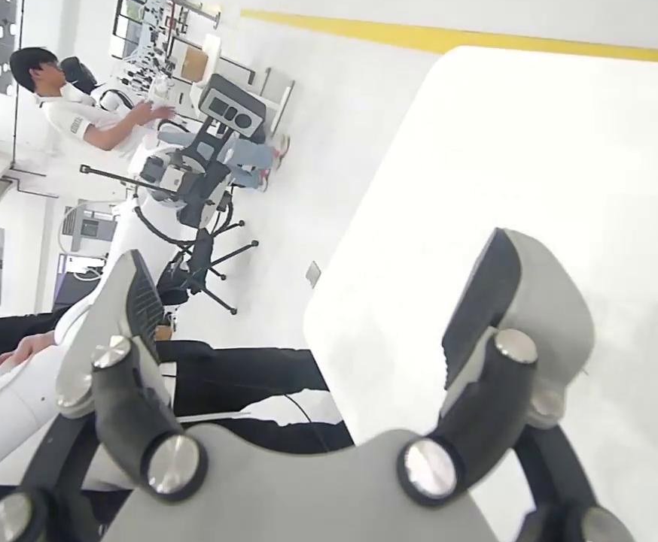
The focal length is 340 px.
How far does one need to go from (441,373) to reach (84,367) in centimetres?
43.9

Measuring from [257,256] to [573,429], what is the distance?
8.079ft

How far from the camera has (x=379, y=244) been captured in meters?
0.574

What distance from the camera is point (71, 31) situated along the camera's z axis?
16.763ft

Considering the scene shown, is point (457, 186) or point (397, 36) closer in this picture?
point (457, 186)

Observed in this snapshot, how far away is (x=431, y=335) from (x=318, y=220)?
1.598 m

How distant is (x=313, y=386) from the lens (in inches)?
45.95

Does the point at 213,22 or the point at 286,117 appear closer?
the point at 286,117

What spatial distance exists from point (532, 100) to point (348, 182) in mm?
1435

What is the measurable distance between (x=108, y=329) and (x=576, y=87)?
474 millimetres

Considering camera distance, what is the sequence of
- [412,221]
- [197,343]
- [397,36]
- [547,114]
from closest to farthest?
[547,114] → [412,221] → [197,343] → [397,36]

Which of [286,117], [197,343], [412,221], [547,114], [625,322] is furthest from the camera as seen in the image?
[286,117]

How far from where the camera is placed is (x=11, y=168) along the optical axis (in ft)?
18.189

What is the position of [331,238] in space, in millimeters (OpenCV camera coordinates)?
(5, -198, 1867)

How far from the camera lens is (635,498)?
0.308m

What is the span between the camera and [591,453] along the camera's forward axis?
332mm

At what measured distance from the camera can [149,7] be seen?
5.303 m

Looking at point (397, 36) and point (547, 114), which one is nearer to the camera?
point (547, 114)

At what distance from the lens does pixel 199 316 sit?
371.6cm

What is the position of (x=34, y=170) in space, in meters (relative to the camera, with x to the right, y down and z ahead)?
(-5.514, -1.899, 5.658)

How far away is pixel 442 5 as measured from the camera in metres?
1.365

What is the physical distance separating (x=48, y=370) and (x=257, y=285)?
2.104m

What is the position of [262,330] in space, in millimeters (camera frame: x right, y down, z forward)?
(-486, 398, 2435)
